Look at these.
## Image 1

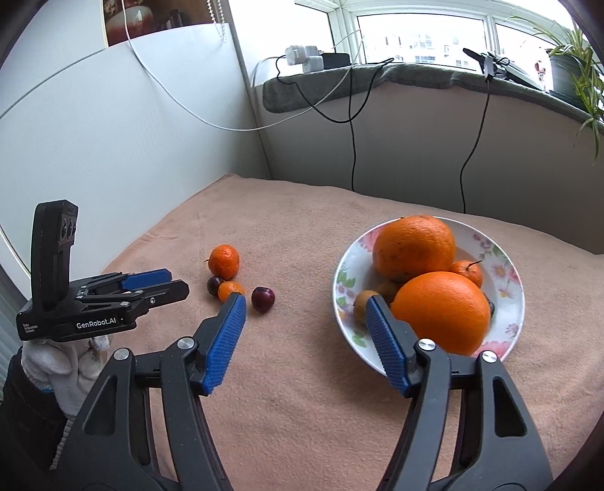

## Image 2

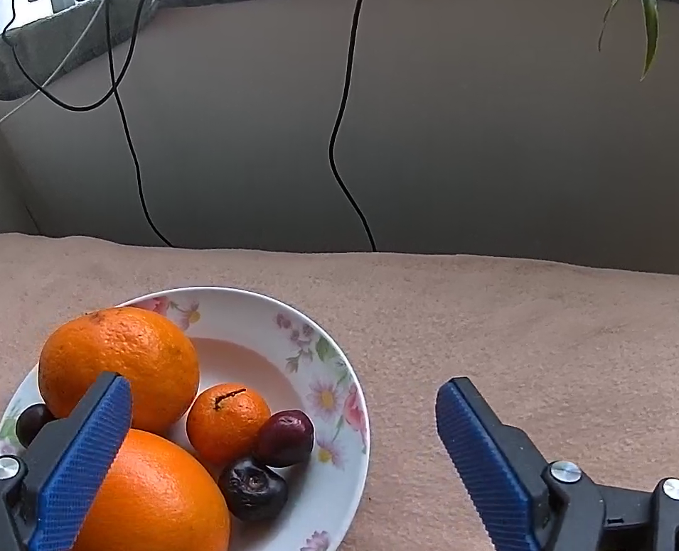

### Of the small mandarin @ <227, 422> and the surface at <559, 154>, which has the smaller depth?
the small mandarin @ <227, 422>

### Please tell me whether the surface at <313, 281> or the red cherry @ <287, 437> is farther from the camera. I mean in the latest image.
the surface at <313, 281>

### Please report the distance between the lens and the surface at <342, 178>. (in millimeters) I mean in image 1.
about 505 mm

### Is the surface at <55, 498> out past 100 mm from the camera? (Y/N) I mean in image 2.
N

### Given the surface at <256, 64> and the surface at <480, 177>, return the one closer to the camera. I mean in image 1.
the surface at <480, 177>

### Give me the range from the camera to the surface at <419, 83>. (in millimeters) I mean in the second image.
about 332 mm

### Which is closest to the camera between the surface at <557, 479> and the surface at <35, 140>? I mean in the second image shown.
the surface at <557, 479>

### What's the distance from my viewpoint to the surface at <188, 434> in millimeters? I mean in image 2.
about 166 mm

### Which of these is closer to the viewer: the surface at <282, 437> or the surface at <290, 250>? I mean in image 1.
the surface at <282, 437>

